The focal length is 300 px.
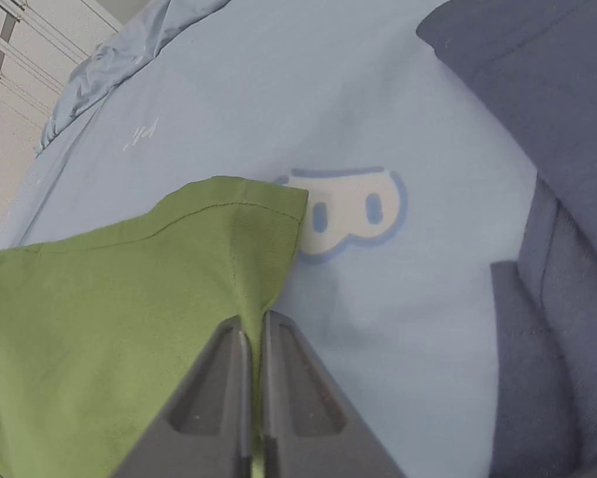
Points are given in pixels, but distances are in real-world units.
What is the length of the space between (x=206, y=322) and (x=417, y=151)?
97 millimetres

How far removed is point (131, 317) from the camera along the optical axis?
13.3 centimetres

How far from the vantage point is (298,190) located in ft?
0.358

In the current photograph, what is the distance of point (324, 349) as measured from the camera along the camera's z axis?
0.296 ft

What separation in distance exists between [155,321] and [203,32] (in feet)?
1.101

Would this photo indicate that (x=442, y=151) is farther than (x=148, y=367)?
No

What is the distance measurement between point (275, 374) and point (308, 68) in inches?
5.68

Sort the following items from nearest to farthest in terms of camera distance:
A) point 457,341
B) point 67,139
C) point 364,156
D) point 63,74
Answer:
1. point 457,341
2. point 364,156
3. point 67,139
4. point 63,74

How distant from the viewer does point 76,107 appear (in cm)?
59.8

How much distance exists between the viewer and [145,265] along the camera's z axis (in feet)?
0.464

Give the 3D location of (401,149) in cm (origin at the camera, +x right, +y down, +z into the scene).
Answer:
(3.6, -2.9, 10.0)

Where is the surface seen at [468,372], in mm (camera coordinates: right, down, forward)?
(41, 33, 69)

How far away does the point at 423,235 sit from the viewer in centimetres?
8.7

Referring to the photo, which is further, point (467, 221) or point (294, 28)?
point (294, 28)

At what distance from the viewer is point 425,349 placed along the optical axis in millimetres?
77

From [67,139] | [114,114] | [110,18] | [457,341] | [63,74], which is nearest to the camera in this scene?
[457,341]

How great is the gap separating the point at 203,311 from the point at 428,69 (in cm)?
12.8

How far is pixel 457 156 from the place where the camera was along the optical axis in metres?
0.088

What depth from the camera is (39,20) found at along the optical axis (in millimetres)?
797

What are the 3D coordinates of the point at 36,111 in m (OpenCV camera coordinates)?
(-1.812, -0.798, 1.476)

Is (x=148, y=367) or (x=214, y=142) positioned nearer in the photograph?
(x=148, y=367)

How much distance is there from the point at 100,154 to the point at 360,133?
0.332 metres

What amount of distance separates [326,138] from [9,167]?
3012 mm
